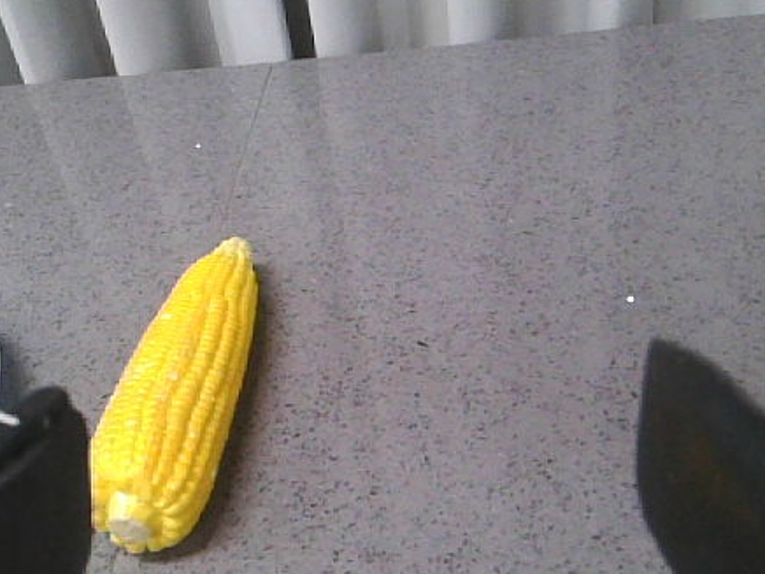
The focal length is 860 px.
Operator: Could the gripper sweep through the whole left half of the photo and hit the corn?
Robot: Yes
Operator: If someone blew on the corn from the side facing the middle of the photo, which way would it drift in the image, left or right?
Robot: Left
